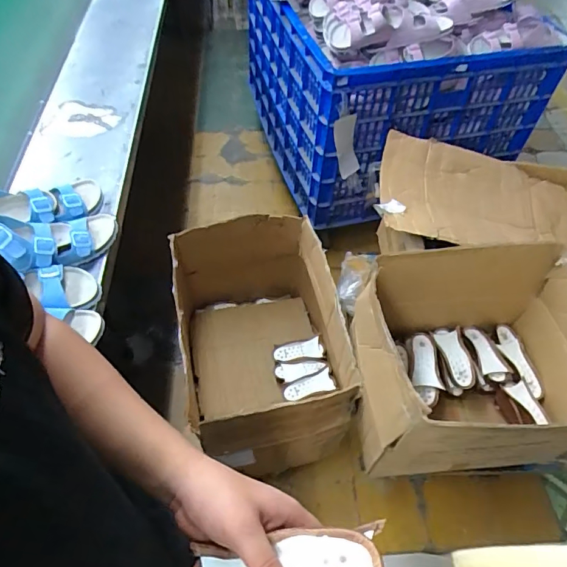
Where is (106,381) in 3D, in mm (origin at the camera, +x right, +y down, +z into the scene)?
(-181, 100, 453)

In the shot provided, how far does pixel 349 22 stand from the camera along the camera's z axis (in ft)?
4.361

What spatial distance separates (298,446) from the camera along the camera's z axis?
48.61 inches

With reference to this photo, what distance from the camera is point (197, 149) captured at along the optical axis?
2.361 metres

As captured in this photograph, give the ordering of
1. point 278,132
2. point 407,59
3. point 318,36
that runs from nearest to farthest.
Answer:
1. point 407,59
2. point 318,36
3. point 278,132

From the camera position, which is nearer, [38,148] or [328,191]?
[38,148]

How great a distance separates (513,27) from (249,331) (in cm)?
138.1

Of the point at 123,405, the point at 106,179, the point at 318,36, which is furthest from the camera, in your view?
the point at 318,36

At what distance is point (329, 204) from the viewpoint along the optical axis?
1.777m

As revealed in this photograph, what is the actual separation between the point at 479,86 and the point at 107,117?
1216 mm

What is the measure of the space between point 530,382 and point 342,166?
854 mm

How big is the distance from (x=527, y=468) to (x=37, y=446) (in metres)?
1.324

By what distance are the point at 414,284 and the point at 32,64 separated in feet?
4.321

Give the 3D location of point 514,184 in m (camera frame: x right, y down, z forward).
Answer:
(0.760, -0.324, 1.459)

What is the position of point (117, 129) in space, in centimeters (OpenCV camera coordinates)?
(-42.5, -39.5, 113.9)

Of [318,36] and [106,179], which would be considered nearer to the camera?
[106,179]

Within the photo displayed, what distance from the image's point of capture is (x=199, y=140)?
7.678 feet

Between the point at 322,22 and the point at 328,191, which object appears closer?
the point at 322,22

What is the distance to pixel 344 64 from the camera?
1.425 meters

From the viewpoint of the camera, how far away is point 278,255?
1.532m

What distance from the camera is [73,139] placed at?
111.5cm

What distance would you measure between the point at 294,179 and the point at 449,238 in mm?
889

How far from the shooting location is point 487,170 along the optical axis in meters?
1.444
